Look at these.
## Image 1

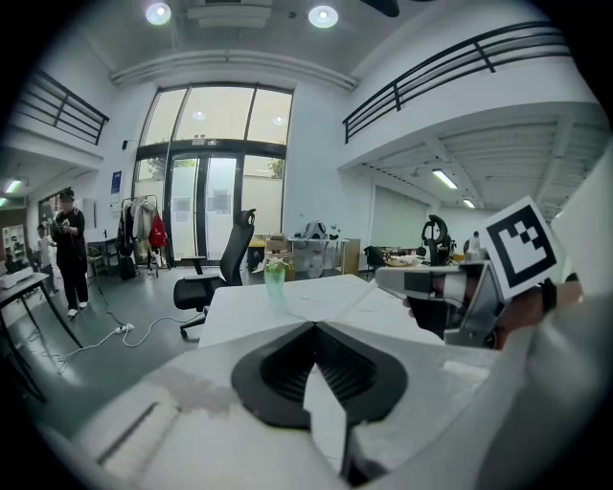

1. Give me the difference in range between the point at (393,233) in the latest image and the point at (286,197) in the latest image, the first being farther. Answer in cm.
114cm
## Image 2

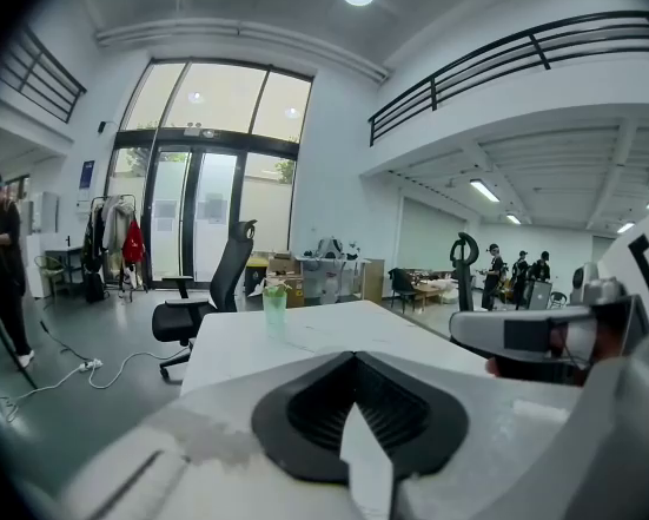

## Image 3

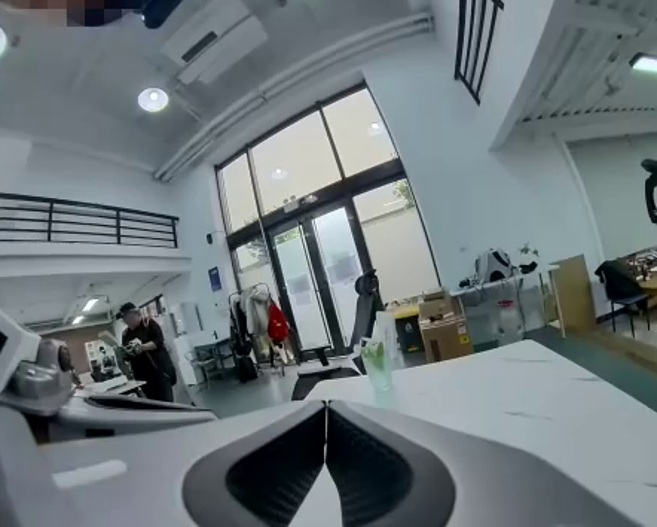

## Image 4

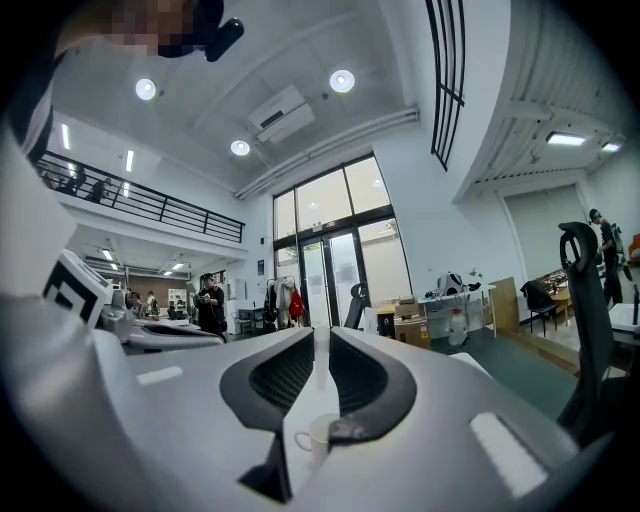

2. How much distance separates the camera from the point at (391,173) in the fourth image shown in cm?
293cm
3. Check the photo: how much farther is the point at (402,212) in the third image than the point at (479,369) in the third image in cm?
271cm
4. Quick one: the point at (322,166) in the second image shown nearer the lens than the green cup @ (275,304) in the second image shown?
No
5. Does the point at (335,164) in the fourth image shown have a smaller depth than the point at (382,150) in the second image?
No
